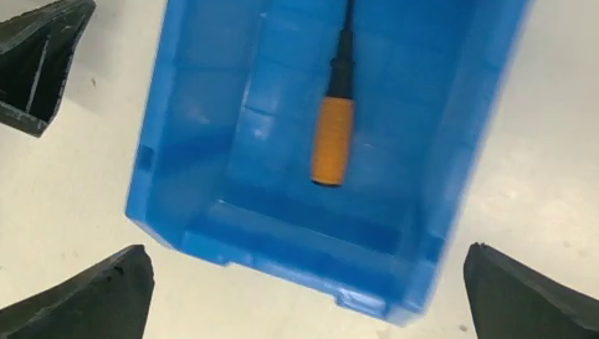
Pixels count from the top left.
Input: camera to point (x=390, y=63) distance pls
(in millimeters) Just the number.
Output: 334
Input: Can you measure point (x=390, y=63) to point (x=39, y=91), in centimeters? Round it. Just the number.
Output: 21
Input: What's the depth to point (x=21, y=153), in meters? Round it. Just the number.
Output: 0.40
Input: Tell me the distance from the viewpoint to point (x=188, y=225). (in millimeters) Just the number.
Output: 323
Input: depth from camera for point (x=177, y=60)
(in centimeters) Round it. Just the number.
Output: 25
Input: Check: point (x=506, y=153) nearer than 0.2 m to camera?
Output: no
